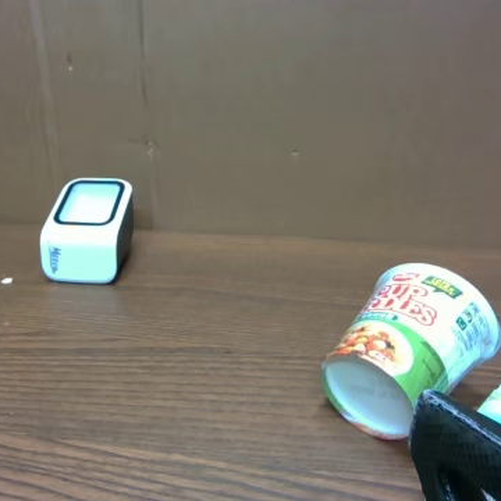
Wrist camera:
**Give the true size of the cup along its longest axis. Report lengths in cm. Tell me briefly.**
around 13.1cm

**Find the depth of the cup. Report lengths in cm. Tell me briefly.**
Looks like 29.9cm.

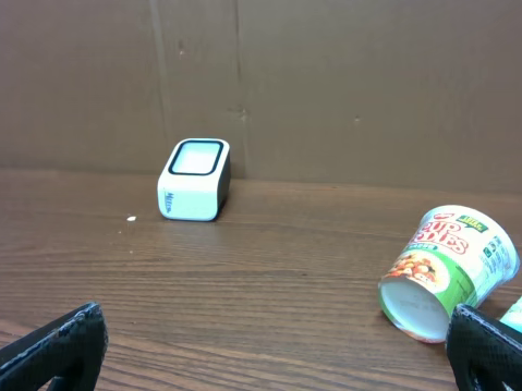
**Find the depth of the cup. Report lengths in cm. Tell me briefly.**
Looks like 29.9cm.

